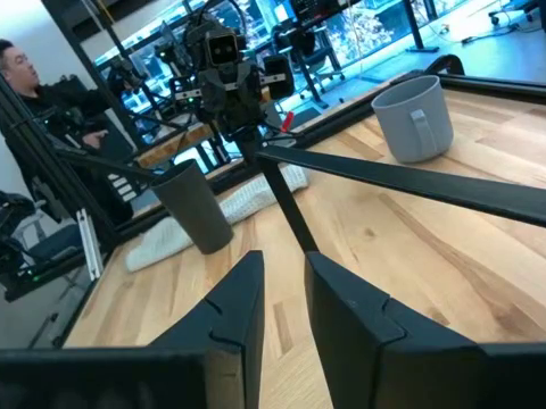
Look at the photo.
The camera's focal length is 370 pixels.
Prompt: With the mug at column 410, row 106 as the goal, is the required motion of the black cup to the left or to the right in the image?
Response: right

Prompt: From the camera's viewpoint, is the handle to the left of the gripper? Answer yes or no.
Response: no

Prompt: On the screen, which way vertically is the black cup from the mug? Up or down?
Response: down

